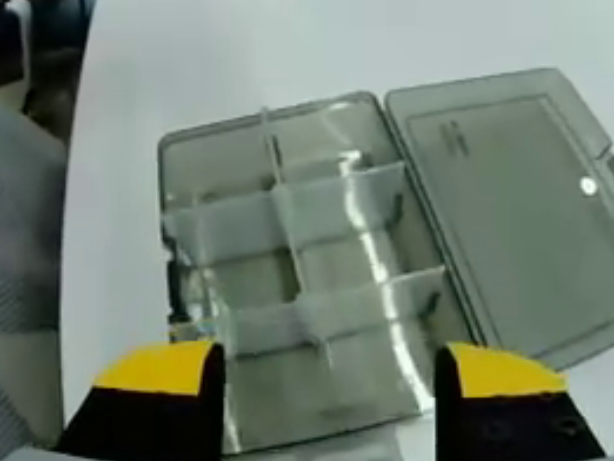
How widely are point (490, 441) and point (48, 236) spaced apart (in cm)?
29.2

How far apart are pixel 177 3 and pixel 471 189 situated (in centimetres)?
29.7

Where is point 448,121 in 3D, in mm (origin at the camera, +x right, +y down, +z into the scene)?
(76, -58, 257)

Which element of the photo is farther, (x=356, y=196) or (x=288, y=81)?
(x=288, y=81)

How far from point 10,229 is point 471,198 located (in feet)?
0.865

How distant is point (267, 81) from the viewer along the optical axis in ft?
1.062

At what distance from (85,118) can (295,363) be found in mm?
227

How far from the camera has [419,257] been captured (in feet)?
0.762

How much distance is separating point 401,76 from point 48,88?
1040mm

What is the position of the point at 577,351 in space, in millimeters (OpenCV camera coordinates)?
(112, 57, 186)

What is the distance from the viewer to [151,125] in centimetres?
31.5

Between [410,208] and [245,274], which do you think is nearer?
[410,208]

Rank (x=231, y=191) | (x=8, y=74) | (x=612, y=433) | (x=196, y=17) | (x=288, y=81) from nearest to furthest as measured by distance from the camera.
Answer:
(x=612, y=433)
(x=231, y=191)
(x=288, y=81)
(x=196, y=17)
(x=8, y=74)

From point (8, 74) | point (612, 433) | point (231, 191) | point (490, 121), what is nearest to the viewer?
point (612, 433)

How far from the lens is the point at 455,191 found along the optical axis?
238 millimetres

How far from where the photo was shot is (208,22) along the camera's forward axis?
0.365 metres

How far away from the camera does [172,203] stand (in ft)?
0.804

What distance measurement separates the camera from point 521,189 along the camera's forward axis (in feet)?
0.777

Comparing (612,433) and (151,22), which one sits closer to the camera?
(612,433)

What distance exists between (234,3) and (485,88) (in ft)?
0.739

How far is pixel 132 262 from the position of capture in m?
0.266

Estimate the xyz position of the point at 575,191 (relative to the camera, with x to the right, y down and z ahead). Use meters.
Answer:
(0.139, -0.015, 0.233)

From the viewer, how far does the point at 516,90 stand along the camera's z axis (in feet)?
0.862
